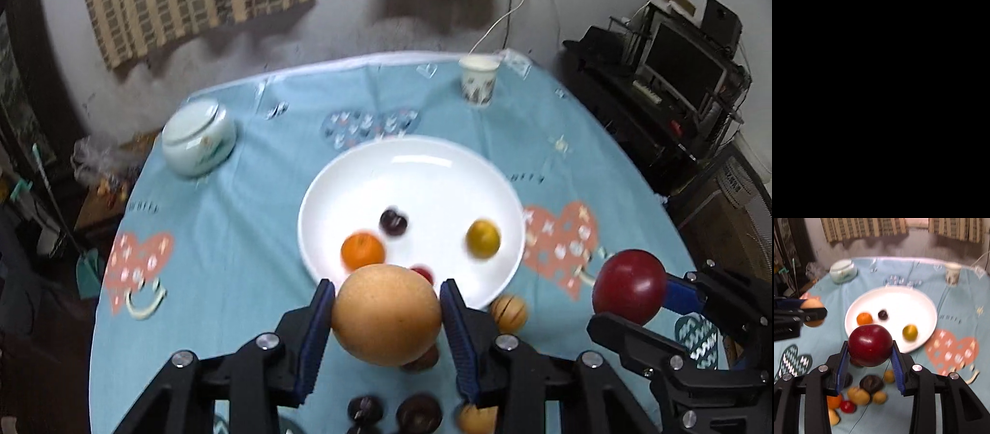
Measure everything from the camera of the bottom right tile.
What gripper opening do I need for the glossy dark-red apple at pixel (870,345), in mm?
38mm.

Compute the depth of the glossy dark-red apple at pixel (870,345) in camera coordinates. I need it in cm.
9.6cm.

